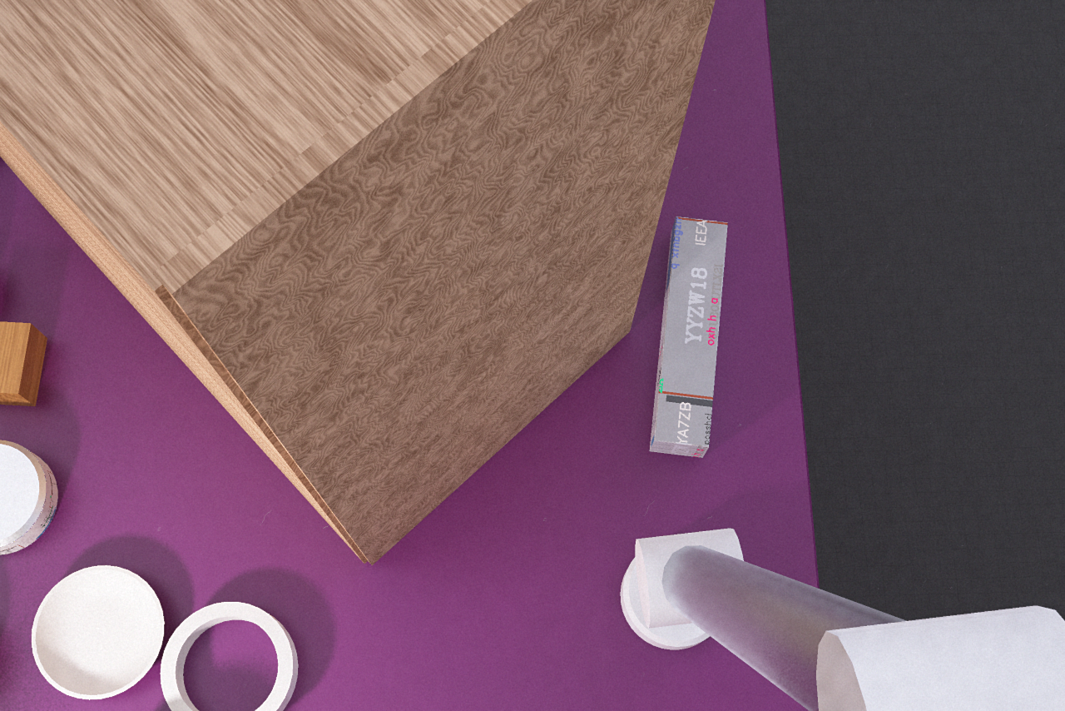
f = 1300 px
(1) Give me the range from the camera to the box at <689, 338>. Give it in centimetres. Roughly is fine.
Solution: about 103 centimeters
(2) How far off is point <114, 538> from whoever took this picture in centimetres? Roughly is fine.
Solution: about 102 centimeters
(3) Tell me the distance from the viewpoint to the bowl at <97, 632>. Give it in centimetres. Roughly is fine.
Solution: about 99 centimeters
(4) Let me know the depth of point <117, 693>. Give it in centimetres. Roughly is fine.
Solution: about 96 centimeters
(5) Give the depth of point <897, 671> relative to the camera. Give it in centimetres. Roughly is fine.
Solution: about 37 centimeters
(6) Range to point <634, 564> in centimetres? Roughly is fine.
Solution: about 98 centimeters
